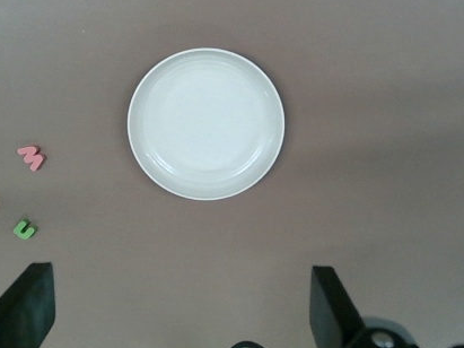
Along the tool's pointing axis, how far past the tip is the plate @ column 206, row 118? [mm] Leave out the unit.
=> 412
